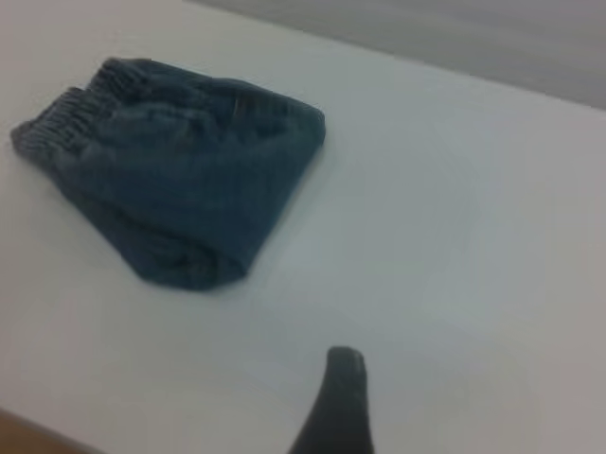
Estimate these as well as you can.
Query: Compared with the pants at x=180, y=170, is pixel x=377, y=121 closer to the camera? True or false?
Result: False
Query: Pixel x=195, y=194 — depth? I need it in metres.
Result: Depth: 0.545 metres.
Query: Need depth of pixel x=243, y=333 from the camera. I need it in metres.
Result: Depth: 0.492 metres.
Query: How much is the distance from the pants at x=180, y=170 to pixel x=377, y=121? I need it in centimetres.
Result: ~24.4 centimetres
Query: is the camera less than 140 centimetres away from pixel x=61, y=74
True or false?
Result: True
